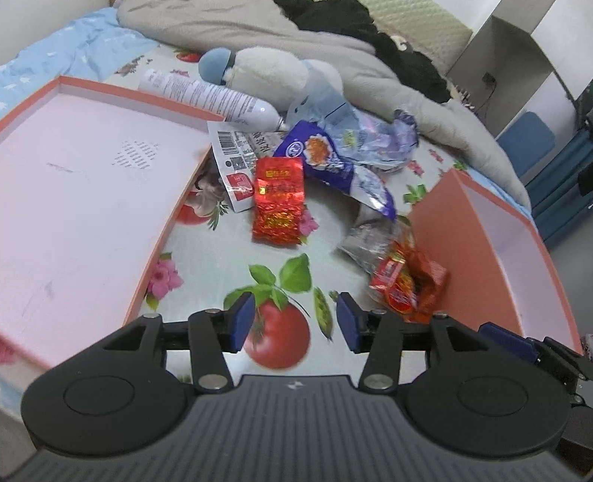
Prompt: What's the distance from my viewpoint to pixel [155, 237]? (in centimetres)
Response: 24.8 cm

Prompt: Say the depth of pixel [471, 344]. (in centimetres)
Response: 7.6 cm

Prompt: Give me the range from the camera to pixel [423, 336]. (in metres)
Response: 0.092 m

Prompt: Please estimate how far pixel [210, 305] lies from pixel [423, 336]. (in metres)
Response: 0.190 m

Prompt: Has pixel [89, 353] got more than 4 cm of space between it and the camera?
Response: yes

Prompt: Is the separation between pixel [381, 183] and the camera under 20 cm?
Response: no

